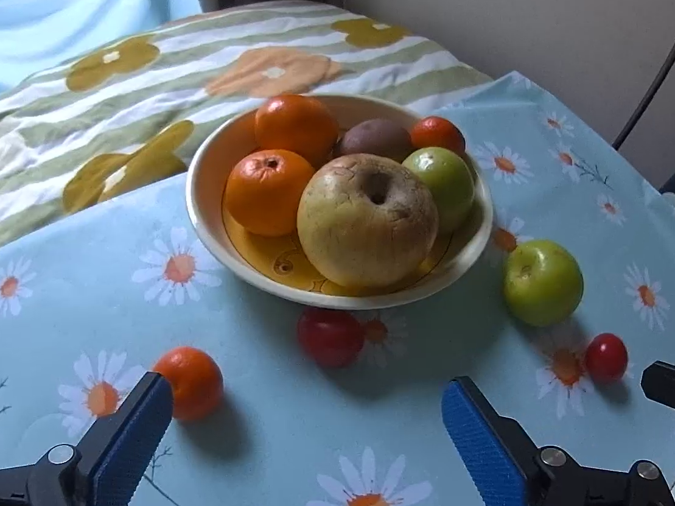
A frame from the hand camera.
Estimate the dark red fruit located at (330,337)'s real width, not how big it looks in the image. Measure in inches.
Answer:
1.4 inches
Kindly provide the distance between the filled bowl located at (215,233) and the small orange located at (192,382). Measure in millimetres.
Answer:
90 millimetres
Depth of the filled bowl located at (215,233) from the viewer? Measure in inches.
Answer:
8.4 inches
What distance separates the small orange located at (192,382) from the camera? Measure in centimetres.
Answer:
16.2 centimetres
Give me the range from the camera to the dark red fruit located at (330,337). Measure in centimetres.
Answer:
18.3 centimetres
